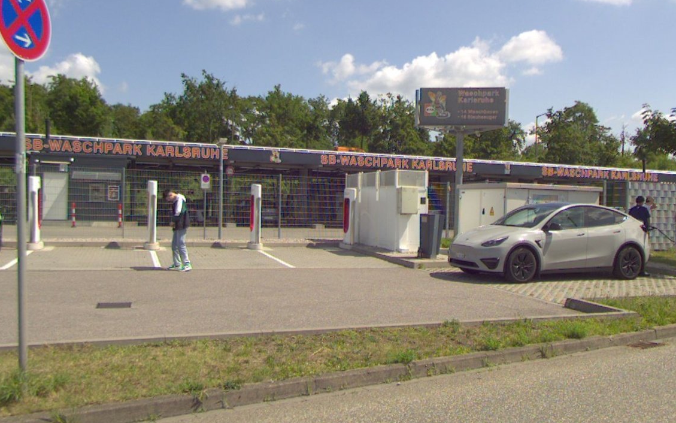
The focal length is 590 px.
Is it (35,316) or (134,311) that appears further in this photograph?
(134,311)

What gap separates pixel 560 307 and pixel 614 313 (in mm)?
976

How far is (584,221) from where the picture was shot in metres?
12.7

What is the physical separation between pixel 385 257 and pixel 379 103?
60.1 m

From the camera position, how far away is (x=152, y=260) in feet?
43.2

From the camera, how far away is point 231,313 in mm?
7866

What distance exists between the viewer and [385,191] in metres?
17.1

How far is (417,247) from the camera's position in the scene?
49.6ft

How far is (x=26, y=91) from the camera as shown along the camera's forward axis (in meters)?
76.3

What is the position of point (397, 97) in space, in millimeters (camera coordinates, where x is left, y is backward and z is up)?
(-7277, -72368, 13415)

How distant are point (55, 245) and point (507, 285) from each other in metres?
11.7

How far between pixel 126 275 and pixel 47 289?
1.69 m

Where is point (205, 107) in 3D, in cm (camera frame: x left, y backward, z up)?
(1440, -6371, 1077)

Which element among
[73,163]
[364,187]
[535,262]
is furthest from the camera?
[73,163]

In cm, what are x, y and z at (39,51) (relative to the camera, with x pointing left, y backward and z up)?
(225, -444, 115)

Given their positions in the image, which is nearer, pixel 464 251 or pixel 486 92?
pixel 464 251

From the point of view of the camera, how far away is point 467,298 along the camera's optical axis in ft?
31.4

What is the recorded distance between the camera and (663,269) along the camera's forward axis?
13503 millimetres

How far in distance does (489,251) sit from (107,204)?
21.8 metres

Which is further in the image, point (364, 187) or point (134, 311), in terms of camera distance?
point (364, 187)

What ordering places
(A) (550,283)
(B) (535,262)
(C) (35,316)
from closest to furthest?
(C) (35,316) → (A) (550,283) → (B) (535,262)

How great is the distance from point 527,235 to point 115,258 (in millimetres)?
8996

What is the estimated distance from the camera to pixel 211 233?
72.9 feet
